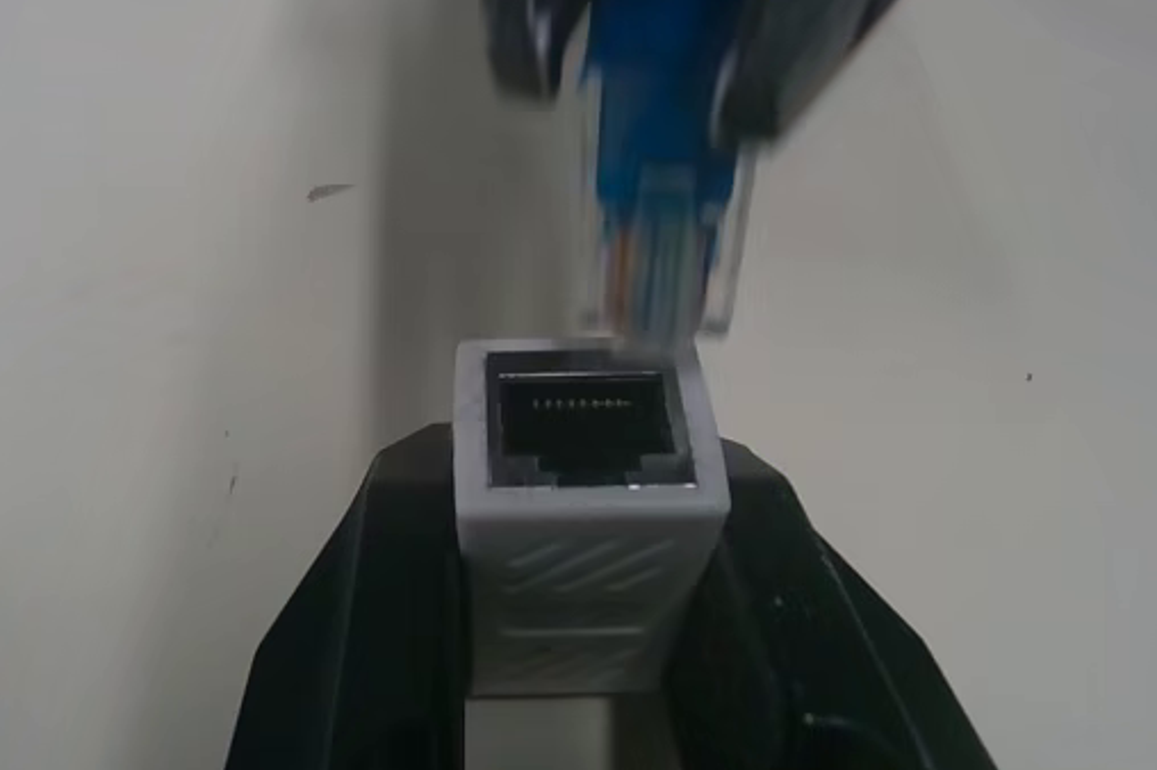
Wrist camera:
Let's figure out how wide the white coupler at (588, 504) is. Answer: Something like 2.0 cm.
